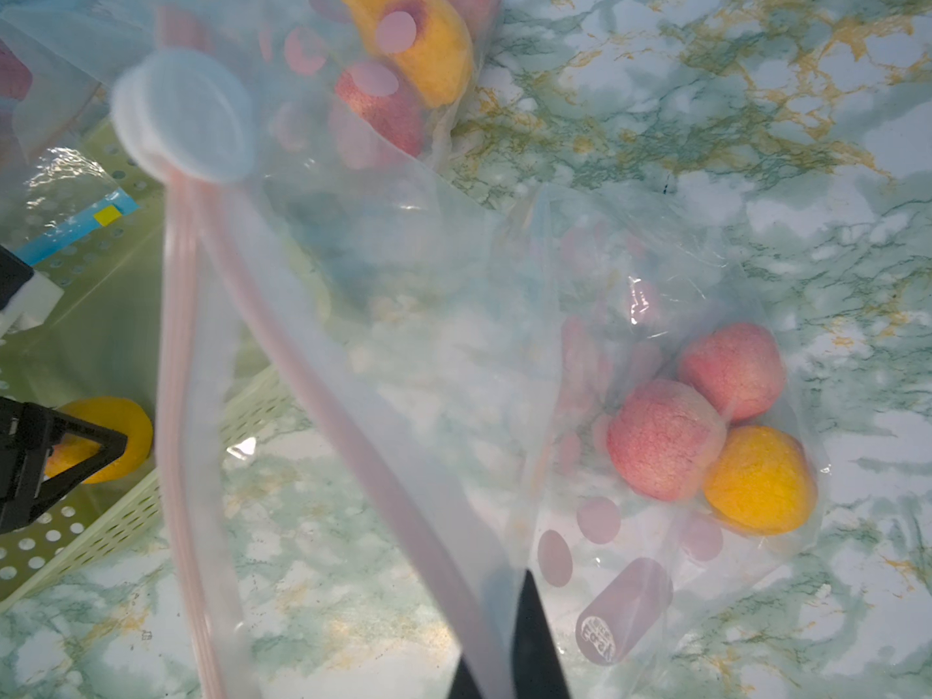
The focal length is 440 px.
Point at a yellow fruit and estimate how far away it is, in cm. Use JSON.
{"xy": [761, 484], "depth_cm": 25.3}
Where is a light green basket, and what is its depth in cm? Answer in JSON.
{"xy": [51, 365], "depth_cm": 37.8}
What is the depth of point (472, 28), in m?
0.31
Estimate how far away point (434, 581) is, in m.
0.08
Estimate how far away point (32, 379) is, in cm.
37.8
